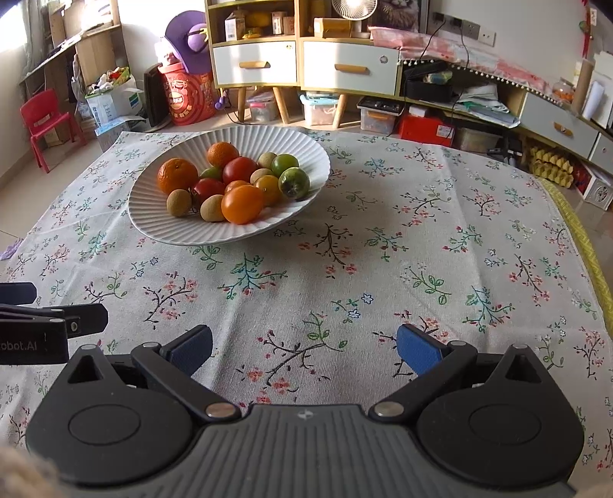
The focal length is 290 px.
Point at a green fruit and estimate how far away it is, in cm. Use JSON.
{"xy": [294, 184], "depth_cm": 22.7}
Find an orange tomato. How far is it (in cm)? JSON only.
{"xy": [243, 203], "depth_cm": 22.5}
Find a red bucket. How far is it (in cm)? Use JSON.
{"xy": [190, 94], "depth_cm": 112.7}
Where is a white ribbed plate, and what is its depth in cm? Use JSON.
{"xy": [149, 217], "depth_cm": 23.7}
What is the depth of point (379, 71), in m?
0.867
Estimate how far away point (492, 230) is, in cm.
25.7
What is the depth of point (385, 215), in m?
0.275
